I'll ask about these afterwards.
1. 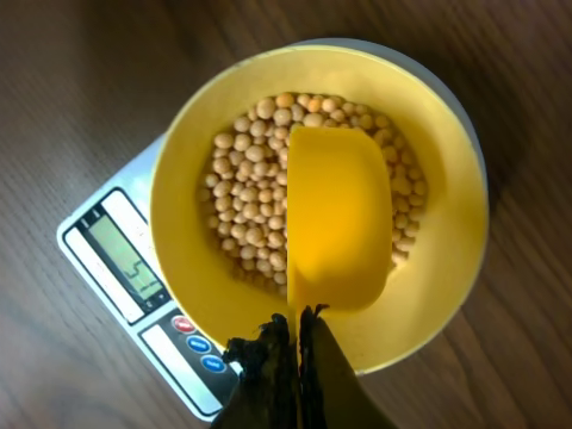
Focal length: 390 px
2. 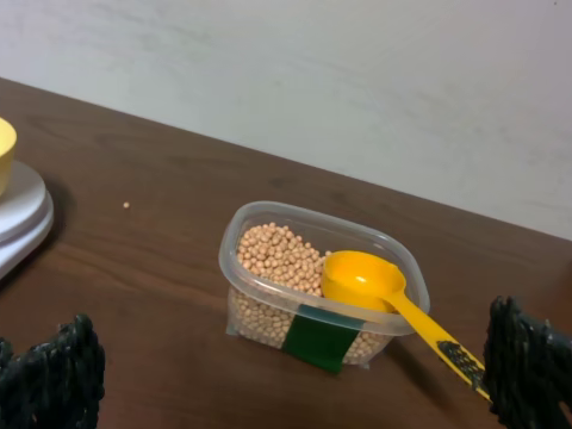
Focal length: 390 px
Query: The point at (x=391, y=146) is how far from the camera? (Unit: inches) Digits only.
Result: 23.5
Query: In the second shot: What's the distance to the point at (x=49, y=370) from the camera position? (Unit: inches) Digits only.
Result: 2.9
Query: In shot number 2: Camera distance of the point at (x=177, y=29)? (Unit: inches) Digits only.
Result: 20.9
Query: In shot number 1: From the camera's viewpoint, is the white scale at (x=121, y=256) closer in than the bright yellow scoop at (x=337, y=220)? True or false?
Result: false
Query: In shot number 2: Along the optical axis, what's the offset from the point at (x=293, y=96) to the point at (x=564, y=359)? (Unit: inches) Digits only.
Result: -19.6
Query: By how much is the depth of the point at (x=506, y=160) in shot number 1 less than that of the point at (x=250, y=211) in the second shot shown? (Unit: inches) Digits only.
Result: 4.8
